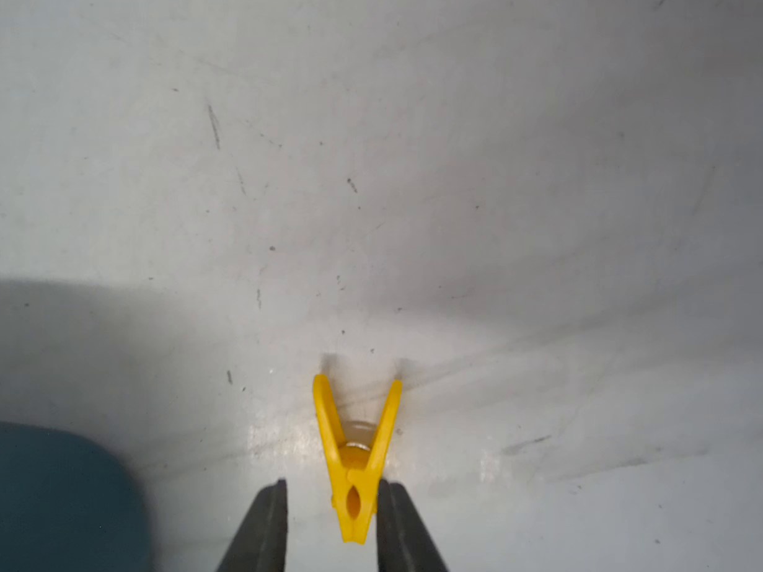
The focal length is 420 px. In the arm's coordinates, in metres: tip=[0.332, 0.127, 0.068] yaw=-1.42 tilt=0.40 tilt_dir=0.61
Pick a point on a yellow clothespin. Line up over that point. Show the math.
Yellow clothespin: at (355, 458)
Spot straight below the gripper: (364, 408)
Gap right in the image ~ -0.002 m
Gap up in the image ~ -0.014 m
Image right, in the arm's axes = (cos(yaw), sin(yaw)) = (cos(-1.42), sin(-1.42)) = (0.150, -0.989)
Image up, in the arm's axes = (-sin(yaw), cos(yaw)) = (0.989, 0.150)
Move = gap right * image right + gap up * image up = -0.002 * (0.150, -0.989) + (-0.014) * (0.989, 0.150) = (-0.014, 0.000) m
Goal = tip + move = (0.332, 0.127) + (-0.014, 0.000) = (0.318, 0.127) m
Length of the move = sqrt((-0.014)**2 + 0.000**2) = 0.014 m
Lined up before moving (within 0.02 m)? 0.014 < 0.02, so yes
